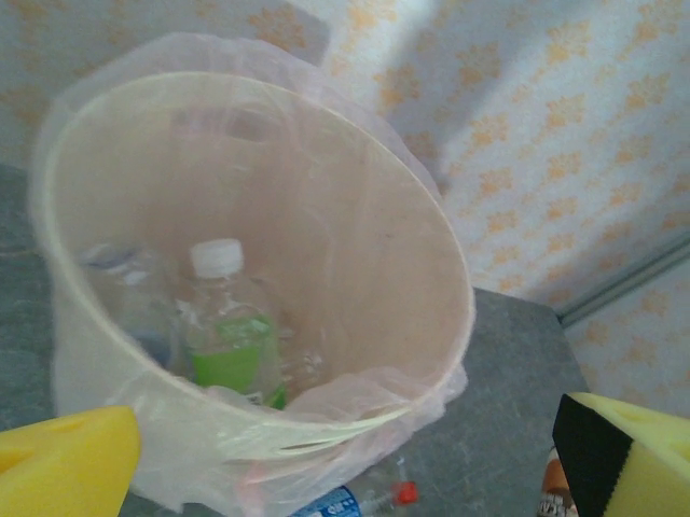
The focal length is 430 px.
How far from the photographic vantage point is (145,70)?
25.6 cm

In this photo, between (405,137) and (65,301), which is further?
(405,137)

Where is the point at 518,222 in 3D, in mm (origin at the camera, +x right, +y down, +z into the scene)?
(289, -60, 685)

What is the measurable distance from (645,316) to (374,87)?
0.69 metres

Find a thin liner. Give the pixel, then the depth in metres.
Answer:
[431, 393], 0.222 metres

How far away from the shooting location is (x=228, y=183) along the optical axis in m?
0.38

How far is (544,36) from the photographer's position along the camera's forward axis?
1.473ft

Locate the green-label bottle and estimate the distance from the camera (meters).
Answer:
(226, 350), 0.274 meters

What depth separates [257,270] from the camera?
46.6cm

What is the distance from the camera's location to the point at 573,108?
0.52 metres

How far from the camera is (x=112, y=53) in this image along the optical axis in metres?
0.42

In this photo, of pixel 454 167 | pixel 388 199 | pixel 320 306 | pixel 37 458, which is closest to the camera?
pixel 37 458

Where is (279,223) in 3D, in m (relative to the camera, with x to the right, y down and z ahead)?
(-0.059, -0.036, 0.420)

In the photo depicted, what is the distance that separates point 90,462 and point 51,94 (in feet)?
1.65

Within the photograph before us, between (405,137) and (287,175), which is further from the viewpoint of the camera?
(405,137)

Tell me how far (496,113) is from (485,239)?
248 millimetres

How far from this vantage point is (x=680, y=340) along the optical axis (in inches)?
28.98

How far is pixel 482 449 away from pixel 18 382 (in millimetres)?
562

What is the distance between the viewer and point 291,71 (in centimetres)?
32.7
